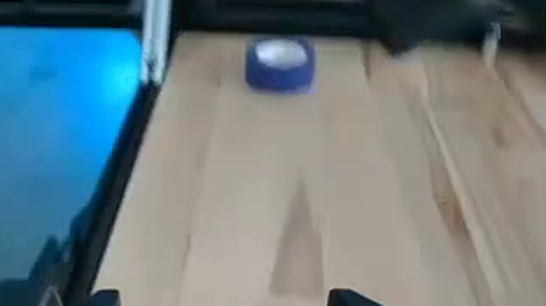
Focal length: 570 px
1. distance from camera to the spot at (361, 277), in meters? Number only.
0.343
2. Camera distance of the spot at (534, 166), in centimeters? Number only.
45.2
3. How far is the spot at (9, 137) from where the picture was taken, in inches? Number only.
75.3
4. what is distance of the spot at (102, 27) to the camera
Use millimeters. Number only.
622
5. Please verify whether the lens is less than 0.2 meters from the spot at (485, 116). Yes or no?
No.
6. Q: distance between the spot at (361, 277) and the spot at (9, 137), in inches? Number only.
73.2
